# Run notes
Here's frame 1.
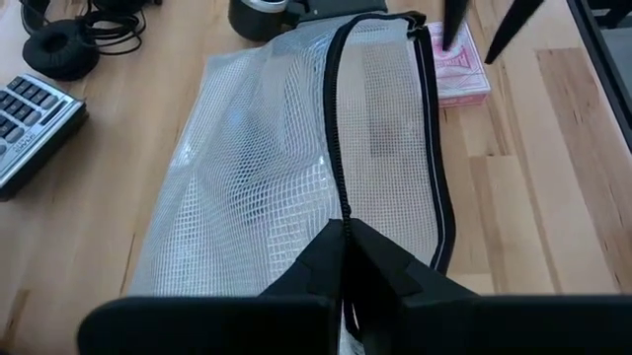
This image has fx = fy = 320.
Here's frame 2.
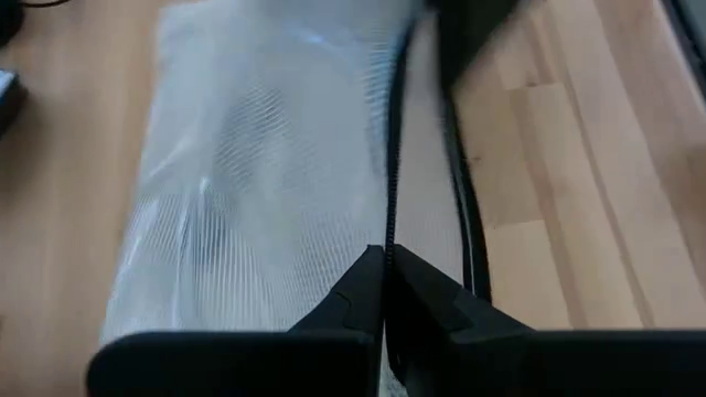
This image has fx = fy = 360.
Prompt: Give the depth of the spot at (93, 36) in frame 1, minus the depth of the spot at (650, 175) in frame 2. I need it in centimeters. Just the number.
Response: 11.5

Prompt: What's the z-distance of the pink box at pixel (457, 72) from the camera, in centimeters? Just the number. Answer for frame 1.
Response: 30.3

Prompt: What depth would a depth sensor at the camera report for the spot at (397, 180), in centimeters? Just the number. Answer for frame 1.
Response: 28.6

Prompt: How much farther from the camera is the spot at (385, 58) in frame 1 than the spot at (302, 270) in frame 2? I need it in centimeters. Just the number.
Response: 9.3

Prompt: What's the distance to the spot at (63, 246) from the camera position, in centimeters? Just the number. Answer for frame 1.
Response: 28.7

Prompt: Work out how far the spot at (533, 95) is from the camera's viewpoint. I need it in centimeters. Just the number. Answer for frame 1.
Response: 30.8

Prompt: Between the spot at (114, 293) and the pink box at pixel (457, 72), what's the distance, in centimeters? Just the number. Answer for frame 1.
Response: 36.6

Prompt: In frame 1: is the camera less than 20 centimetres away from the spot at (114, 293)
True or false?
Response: false

